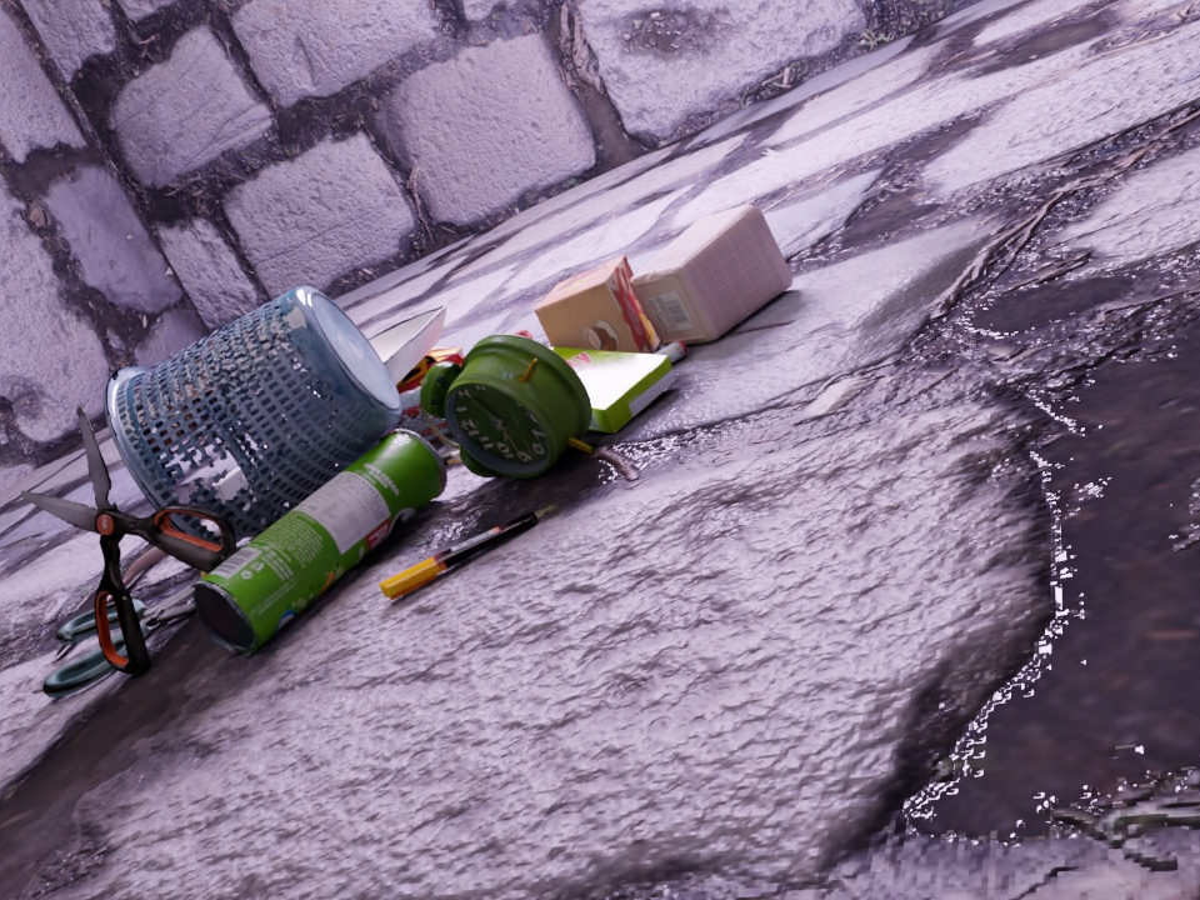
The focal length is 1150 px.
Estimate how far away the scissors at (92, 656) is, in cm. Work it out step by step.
Edge pixels: (54, 697), (187, 594)
Real size across the view ≈ 15.7 cm
Size in pixels = sqrt((187 - 54)^2 + (697 - 594)^2) = 168 px
Distance = focal length * real size / size in pixels = 1150 * 15.7 / 168 = 107.5 cm
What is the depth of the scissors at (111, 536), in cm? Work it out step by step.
Edge pixels: (78, 421), (236, 543)
Real size across the view ≈ 16.4 cm
Size in pixels = sqrt((236 - 78)^2 + (543 - 421)^2) = 200 px
Distance = focal length * real size / size in pixels = 1150 * 16.4 / 200 = 94.3 cm
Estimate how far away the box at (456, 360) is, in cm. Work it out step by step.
Edge pixels: (524, 328), (442, 445)
Real size across the view ≈ 14.7 cm
Size in pixels = sqrt((524 - 442)^2 + (445 - 328)^2) = 143 px
Distance = focal length * real size / size in pixels = 1150 * 14.7 / 143 = 118.2 cm
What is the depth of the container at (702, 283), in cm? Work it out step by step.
Edge pixels: (649, 319), (773, 236)
Real size across the view ≈ 14.0 cm
Size in pixels = sqrt((773 - 649)^2 + (319 - 236)^2) = 149 px
Distance = focal length * real size / size in pixels = 1150 * 14.0 / 149 = 108.1 cm
